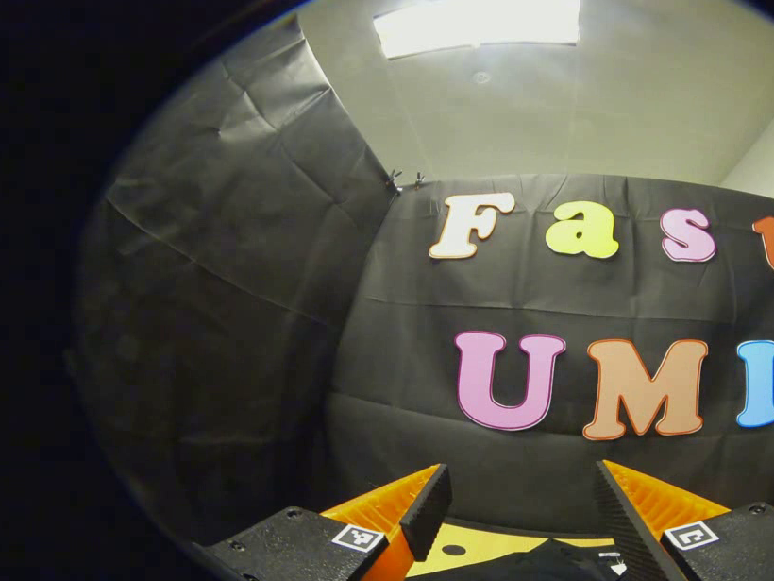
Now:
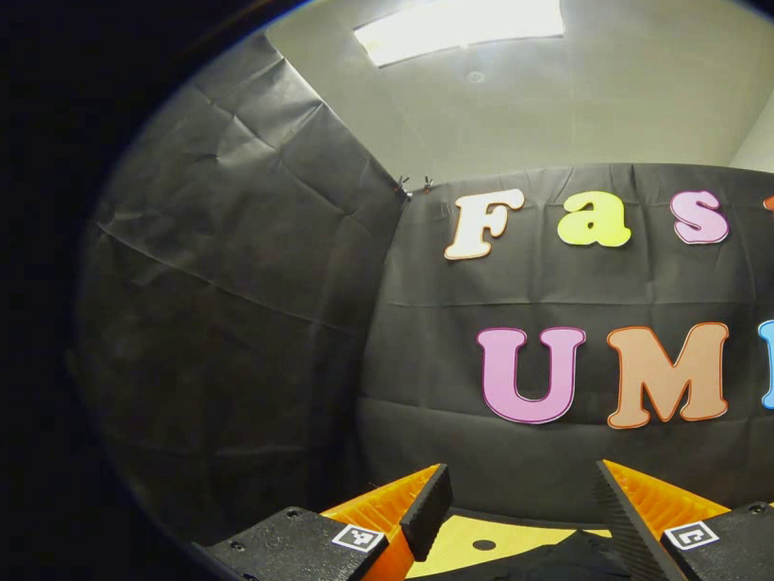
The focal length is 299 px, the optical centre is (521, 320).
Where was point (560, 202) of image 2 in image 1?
[550, 209]
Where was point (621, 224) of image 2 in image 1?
[610, 236]
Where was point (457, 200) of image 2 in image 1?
[447, 199]
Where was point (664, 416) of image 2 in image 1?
[640, 429]
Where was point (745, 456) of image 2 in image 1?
[717, 472]
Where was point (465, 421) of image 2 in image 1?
[438, 424]
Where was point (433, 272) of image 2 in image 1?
[416, 270]
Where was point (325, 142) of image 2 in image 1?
[325, 127]
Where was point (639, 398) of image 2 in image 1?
[615, 410]
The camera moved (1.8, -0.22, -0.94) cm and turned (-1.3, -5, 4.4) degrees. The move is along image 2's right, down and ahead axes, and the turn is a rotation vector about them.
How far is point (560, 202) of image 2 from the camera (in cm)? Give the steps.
Match in image 1: (550, 209)
Lens distortion: too large to triangulate
Depth ≈ 93.7 cm
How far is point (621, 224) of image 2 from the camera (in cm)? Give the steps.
Match in image 1: (610, 236)
Lens distortion: too large to triangulate
Depth ≈ 83.9 cm
